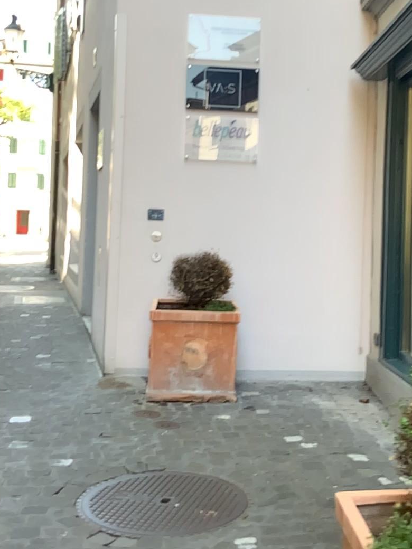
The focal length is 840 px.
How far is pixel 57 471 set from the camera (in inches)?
155

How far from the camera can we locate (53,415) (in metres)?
4.79

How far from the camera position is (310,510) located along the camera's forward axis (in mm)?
3439

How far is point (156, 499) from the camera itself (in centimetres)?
360

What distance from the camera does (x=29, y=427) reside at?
4.57 meters
